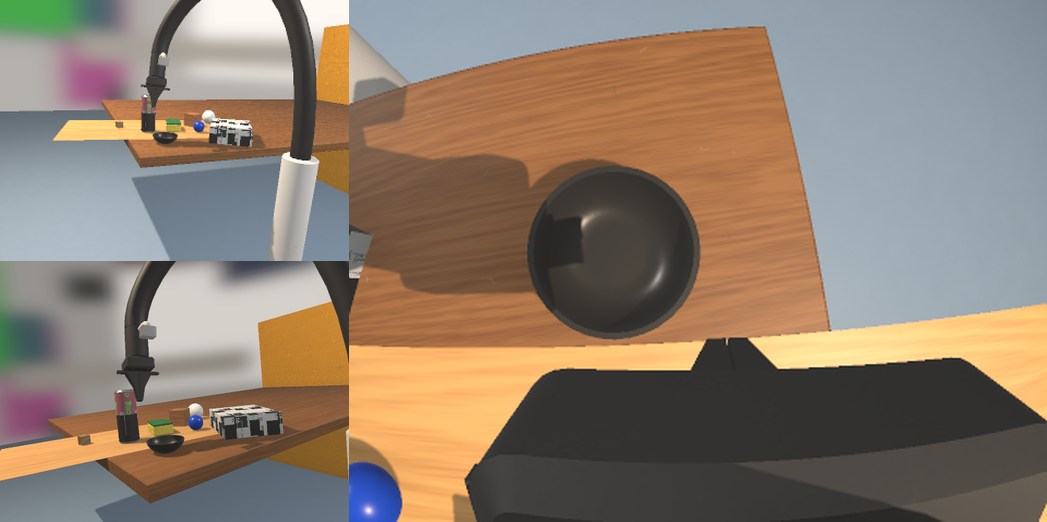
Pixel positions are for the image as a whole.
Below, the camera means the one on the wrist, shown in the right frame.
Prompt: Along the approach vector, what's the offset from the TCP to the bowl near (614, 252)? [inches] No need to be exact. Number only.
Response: 4

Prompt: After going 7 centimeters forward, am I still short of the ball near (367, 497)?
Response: No

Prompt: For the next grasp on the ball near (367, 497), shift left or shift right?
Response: left

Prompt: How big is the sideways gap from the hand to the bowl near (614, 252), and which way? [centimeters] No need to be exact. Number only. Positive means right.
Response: -5

